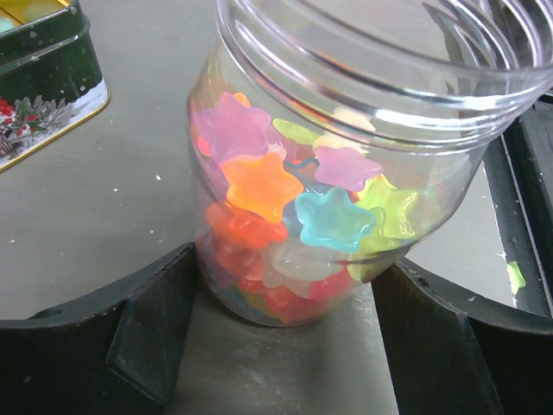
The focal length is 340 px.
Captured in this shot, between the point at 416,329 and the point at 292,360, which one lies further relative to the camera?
the point at 292,360

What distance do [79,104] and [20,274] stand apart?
0.09 metres

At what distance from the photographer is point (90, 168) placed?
0.545 feet

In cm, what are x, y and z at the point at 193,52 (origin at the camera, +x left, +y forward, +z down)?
(5.8, 22.2, -10.3)

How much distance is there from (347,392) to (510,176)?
202 millimetres

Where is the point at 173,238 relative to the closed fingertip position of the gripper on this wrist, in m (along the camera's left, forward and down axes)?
(0.051, 0.008, -0.005)

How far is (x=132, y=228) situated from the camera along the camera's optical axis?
0.15 meters

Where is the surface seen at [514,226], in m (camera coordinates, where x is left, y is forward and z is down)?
(-0.156, 0.223, 0.012)

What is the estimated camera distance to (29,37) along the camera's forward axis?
0.13 meters

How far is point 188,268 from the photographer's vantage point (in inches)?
5.24

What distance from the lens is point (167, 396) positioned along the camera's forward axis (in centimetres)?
10.9

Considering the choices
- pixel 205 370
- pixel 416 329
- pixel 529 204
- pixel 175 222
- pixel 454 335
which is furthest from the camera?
pixel 529 204

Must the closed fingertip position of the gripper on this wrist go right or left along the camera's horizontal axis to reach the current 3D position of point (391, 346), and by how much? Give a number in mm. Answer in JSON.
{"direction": "right", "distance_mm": 38}

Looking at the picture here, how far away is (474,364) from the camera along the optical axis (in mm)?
66

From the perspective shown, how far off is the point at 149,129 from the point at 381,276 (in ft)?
0.47

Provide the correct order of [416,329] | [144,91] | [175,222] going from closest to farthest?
[416,329]
[175,222]
[144,91]

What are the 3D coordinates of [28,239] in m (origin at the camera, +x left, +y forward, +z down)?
(0.109, 0.144, 0.013)

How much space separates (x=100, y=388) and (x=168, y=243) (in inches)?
3.44

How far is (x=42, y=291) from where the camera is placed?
5.31 inches

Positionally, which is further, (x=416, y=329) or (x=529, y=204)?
(x=529, y=204)

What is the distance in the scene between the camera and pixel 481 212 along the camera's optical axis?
0.658 ft

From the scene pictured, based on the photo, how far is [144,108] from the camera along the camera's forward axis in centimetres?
19.1

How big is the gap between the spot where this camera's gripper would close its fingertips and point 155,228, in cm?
6.1

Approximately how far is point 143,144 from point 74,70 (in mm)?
45

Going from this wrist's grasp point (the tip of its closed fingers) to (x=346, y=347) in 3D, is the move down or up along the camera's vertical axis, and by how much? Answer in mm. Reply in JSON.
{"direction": "down", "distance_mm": 42}

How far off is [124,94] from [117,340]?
159 mm

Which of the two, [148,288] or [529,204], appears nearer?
[148,288]
